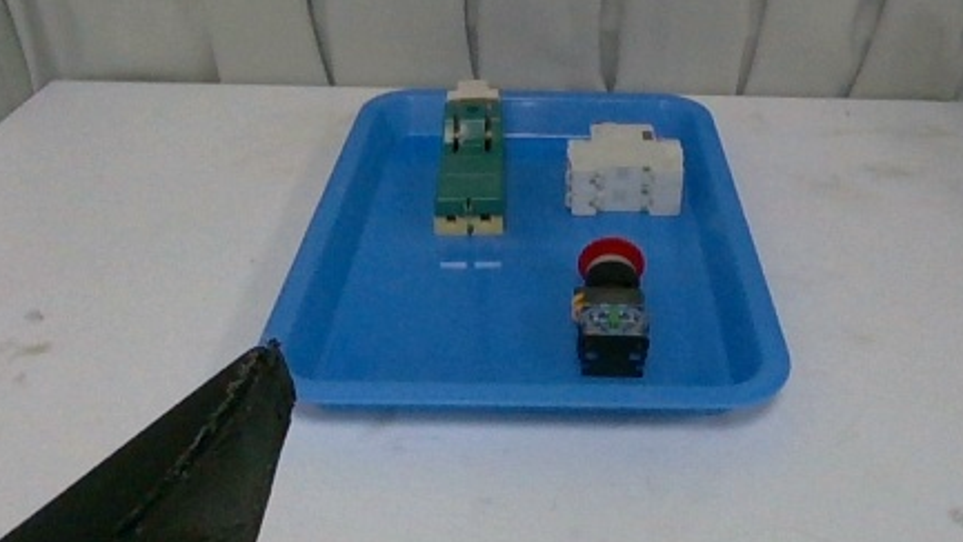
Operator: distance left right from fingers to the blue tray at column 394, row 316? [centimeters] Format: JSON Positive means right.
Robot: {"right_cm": -9.9}
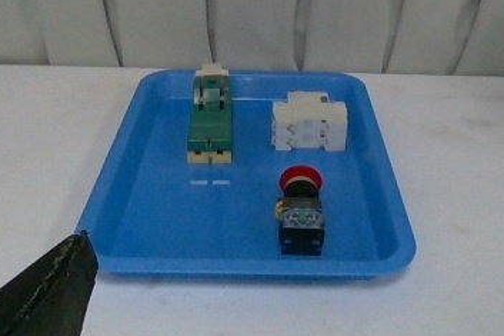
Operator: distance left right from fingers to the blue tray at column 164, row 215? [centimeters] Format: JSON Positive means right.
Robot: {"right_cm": -9.6}
